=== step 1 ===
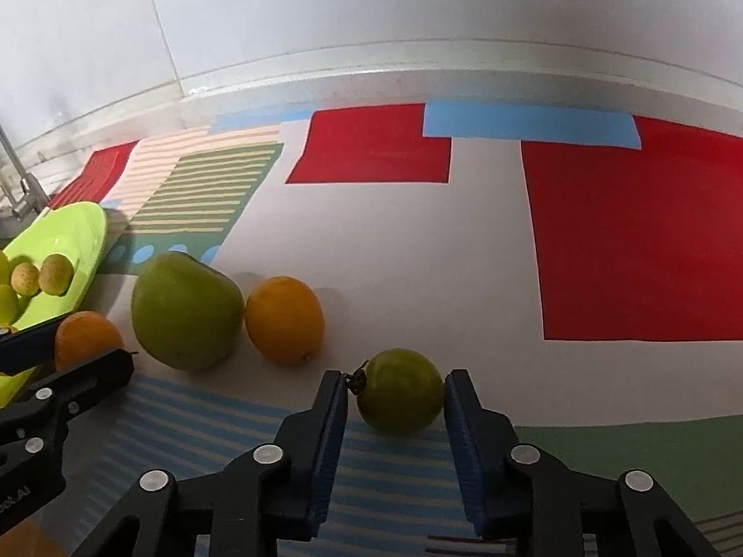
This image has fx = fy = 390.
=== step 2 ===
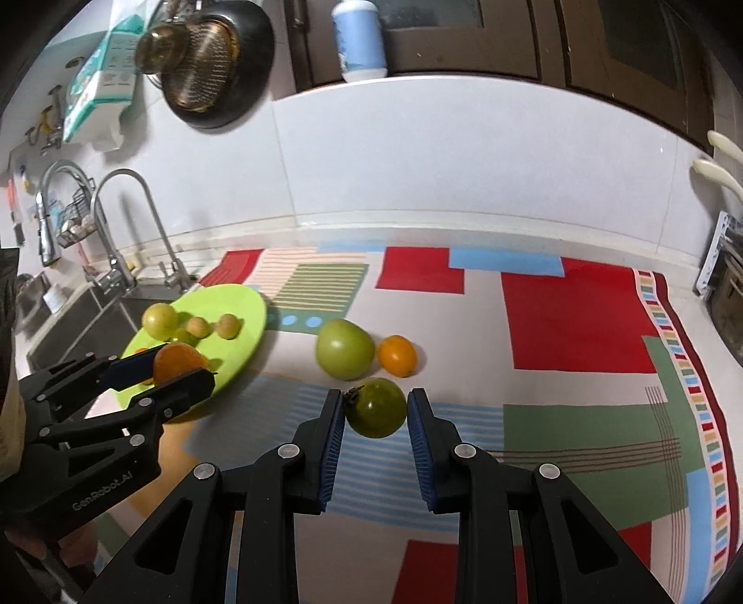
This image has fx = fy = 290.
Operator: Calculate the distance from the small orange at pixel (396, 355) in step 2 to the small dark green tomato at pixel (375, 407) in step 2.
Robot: The distance is about 0.119 metres.
